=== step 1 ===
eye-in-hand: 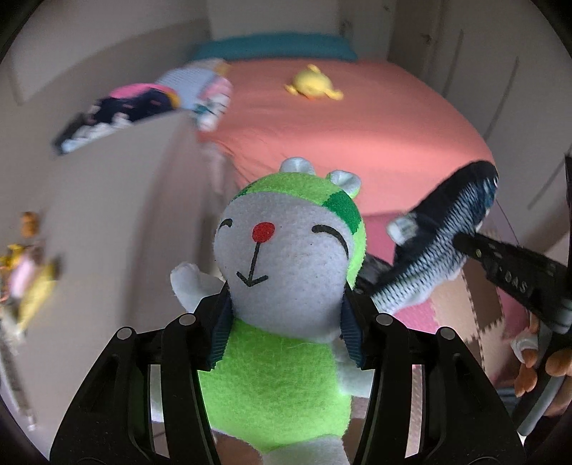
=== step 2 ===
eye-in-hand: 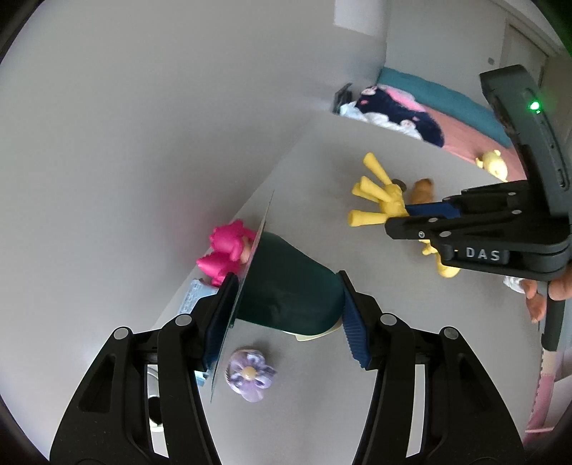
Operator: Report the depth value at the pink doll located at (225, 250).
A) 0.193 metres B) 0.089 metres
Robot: A)
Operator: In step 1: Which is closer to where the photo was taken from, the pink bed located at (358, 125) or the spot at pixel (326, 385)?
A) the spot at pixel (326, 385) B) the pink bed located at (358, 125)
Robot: A)
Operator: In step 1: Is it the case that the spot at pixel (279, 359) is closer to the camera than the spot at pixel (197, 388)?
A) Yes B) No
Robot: B)
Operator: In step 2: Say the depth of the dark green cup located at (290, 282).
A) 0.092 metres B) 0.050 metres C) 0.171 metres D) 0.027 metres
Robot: A)
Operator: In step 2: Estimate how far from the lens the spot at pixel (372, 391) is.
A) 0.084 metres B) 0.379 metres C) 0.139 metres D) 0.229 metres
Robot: C)
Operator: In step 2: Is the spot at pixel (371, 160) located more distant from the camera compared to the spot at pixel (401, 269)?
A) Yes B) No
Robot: B)
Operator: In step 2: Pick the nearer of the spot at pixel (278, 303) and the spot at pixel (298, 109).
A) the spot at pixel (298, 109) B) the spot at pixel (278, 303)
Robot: B)
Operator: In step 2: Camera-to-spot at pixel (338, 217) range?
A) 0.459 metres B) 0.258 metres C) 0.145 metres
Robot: B)
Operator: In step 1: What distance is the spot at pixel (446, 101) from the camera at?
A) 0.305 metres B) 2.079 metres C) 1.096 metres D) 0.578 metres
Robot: C)
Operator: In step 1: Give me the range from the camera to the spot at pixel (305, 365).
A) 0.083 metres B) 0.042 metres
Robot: A)
